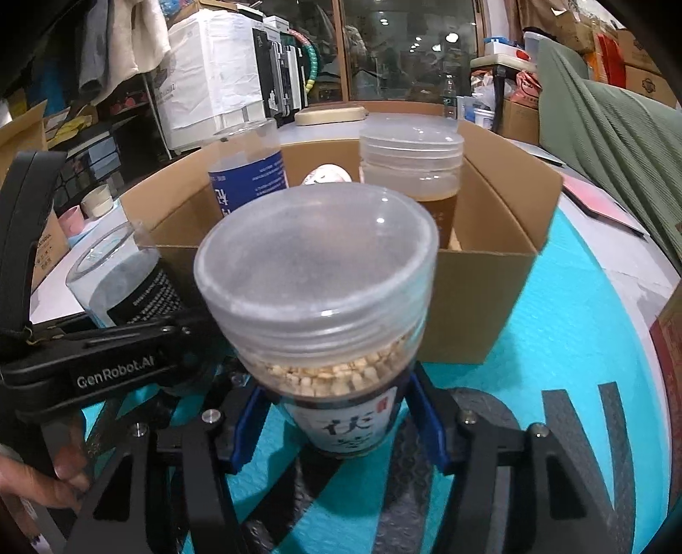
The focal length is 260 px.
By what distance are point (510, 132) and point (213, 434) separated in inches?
54.70

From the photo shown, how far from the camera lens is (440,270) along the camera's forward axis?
0.346ft

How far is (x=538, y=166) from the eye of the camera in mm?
96

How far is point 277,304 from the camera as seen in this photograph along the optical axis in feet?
0.16

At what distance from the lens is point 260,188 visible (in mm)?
168

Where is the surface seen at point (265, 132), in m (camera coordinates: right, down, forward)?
(-0.050, -0.098, 0.154)

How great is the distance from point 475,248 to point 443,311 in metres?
0.10

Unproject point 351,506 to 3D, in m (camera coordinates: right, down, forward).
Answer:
(0.006, 0.113, 0.093)

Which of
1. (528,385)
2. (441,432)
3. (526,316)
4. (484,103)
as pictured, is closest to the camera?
(441,432)

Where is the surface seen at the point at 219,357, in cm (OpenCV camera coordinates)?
(-8.2, 5.3, 15.8)

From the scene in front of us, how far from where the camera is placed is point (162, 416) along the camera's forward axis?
0.428 feet

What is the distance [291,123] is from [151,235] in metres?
1.57

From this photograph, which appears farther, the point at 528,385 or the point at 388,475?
the point at 528,385

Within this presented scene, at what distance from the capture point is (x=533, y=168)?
0.334 feet

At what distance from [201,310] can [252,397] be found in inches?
2.47

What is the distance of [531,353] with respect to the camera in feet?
0.48

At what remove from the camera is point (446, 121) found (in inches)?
47.98

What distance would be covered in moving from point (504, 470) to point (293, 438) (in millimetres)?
122

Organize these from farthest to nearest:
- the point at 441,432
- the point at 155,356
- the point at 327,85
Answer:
the point at 327,85
the point at 155,356
the point at 441,432

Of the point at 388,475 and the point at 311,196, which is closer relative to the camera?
the point at 311,196

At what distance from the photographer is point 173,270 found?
5.55 inches

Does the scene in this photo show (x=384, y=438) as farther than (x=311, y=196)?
Yes

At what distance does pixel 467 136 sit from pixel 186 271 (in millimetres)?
267
